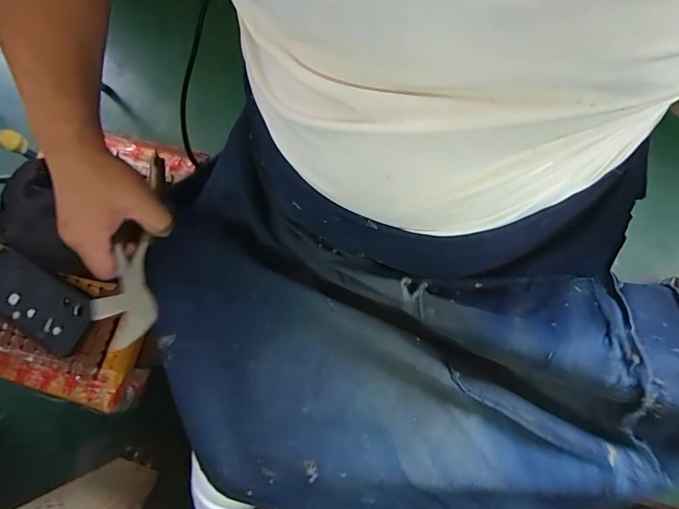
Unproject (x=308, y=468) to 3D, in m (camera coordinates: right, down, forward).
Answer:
(-0.026, 0.199, 0.393)

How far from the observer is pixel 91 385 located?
561mm

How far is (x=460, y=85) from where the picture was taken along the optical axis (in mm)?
209

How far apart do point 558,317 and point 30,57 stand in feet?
1.61

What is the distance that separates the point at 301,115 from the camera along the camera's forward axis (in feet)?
0.88

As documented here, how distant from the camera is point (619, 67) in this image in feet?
0.56

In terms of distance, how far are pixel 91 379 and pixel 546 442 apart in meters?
0.54

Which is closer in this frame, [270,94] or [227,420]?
[270,94]

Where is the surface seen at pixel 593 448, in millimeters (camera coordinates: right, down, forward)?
(228, 173, 346)

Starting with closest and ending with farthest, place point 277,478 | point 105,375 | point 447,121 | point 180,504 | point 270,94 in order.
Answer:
point 447,121 < point 270,94 < point 277,478 < point 105,375 < point 180,504

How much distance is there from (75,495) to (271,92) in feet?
2.87

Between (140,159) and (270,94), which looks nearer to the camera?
(270,94)

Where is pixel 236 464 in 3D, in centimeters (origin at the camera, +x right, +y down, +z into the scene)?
(-9.7, 20.2, 41.5)

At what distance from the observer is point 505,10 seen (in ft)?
0.57

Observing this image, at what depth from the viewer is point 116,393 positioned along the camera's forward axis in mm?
563

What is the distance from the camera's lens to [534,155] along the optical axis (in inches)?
9.15

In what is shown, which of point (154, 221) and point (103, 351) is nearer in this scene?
point (154, 221)

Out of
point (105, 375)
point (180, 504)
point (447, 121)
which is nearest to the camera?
point (447, 121)

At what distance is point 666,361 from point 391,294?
9.71 inches

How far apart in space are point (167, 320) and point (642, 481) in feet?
1.50

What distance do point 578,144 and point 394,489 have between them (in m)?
0.34

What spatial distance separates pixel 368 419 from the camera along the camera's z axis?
386 millimetres

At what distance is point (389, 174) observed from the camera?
0.838 ft
